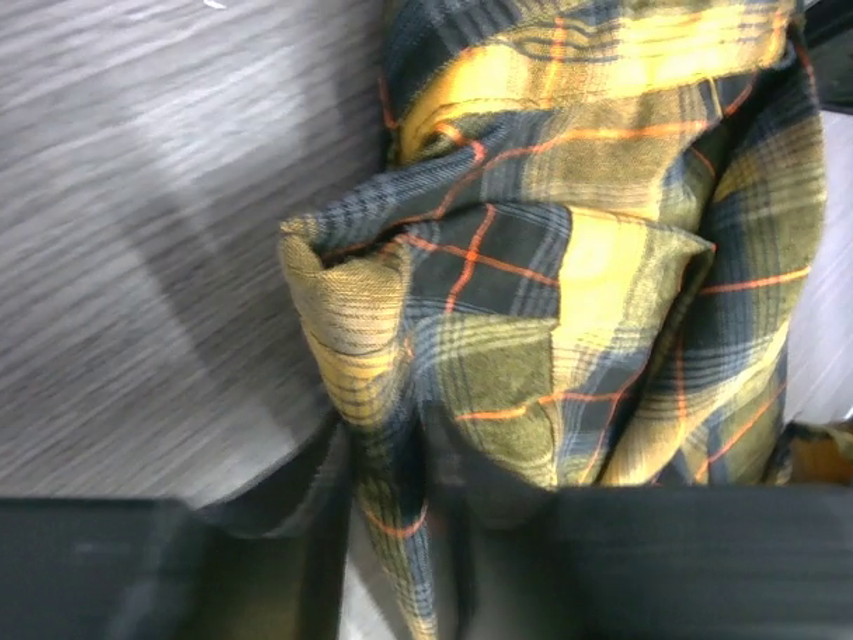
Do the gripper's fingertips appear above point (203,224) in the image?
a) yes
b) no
b
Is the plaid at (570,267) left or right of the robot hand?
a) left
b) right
b
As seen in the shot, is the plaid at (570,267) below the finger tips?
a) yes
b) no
b
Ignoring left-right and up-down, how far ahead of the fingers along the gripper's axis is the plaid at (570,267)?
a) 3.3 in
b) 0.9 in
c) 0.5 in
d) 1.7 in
d
